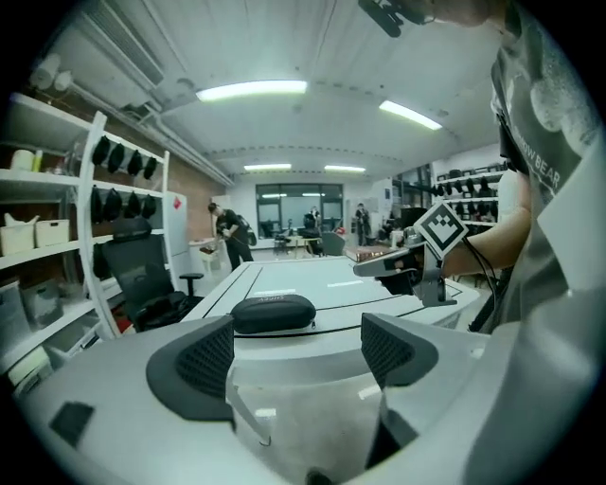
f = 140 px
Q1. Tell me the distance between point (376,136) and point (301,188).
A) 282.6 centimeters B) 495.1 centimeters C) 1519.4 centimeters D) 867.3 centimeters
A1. A

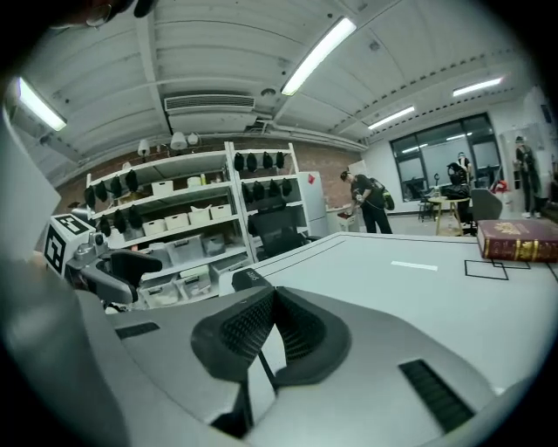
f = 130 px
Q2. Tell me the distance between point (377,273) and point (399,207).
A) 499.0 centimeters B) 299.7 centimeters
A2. A

